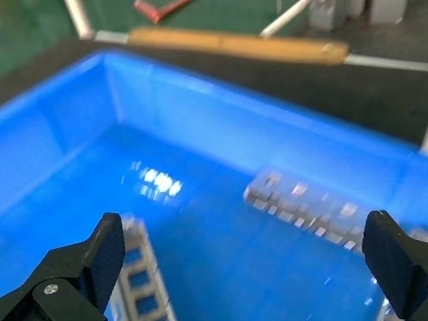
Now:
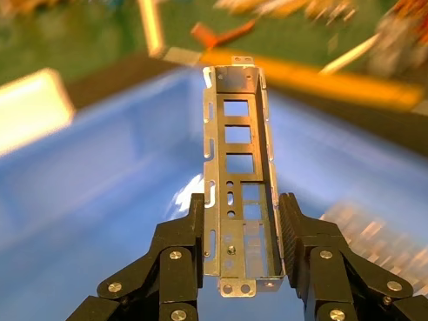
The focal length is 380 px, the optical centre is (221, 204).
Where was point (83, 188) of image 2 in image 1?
[11, 189]
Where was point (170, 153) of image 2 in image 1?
[100, 140]
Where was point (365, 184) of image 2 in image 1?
[287, 147]
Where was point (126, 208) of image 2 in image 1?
[58, 203]
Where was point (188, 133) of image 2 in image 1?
[116, 117]
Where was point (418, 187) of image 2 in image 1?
[334, 143]
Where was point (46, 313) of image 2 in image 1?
out of view
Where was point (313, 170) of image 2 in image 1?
[238, 139]
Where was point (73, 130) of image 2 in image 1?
out of view
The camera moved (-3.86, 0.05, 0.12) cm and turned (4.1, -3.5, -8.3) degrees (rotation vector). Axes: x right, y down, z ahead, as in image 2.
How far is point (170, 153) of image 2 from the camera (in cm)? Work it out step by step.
Match in image 1: (100, 140)
Lens distortion: small
Without the rotation = (100, 140) rotated by (-4.1, 3.5, 8.3) degrees = (134, 154)
Shift in x = 134 − 170 = -36 px
Pixels from centre = 134 − 221 = -87 px
Depth = (focal length × move right − pixels from centre × move ahead) ÷ shift = (380 × (-3.86) − (-87) × 0.12) ÷ (-36) = (-1466.8 − (-10.44)) ÷ (-36) = -1456.36 ÷ (-36) = 40.5 cm
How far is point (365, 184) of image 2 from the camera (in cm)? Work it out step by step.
Match in image 1: (287, 147)
Lens distortion: small
Without the rotation = (287, 147) rotated by (-4.1, 3.5, 8.3) degrees = (316, 186)
Shift in x = 316 − 365 = -49 px
Pixels from centre = 316 − 221 = 95 px
Depth = (focal length × move right − pixels from centre × move ahead) ÷ shift = (380 × (-3.86) − 95 × 0.12) ÷ (-49) = (-1466.8 − 11.4) ÷ (-49) = -1478.2 ÷ (-49) = 30.2 cm
